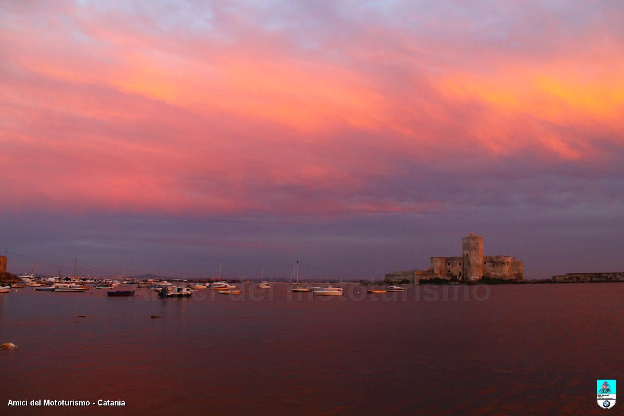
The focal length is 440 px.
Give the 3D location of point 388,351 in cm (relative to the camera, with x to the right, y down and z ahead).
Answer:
(275, 516, 1577)

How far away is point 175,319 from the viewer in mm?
26422

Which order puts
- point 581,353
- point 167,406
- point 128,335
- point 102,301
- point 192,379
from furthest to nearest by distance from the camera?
1. point 102,301
2. point 128,335
3. point 581,353
4. point 192,379
5. point 167,406

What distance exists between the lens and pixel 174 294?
50844mm

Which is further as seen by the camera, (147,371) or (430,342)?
(430,342)

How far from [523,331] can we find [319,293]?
41092mm

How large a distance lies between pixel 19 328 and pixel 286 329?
12.6 meters

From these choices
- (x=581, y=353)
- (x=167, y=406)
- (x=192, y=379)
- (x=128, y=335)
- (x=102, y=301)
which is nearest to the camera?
(x=167, y=406)

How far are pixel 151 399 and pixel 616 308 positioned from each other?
35751mm

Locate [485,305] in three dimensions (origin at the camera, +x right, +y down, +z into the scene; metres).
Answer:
(14.65, 8.24, 37.09)

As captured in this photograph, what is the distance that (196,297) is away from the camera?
178 ft

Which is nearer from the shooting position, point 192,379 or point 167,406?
point 167,406

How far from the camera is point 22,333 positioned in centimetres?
1922

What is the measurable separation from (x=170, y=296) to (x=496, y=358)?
42879 millimetres

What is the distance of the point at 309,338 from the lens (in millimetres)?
18516

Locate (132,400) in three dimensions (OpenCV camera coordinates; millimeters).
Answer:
(-3984, 4274, 9734)

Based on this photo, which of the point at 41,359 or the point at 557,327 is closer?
the point at 41,359

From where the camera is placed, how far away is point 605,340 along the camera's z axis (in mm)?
18219

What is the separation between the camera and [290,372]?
40.5 feet

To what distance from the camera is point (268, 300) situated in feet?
160

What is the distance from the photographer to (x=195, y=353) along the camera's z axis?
15.2 m

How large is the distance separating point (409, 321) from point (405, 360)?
1197 centimetres

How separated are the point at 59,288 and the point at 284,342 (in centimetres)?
6062
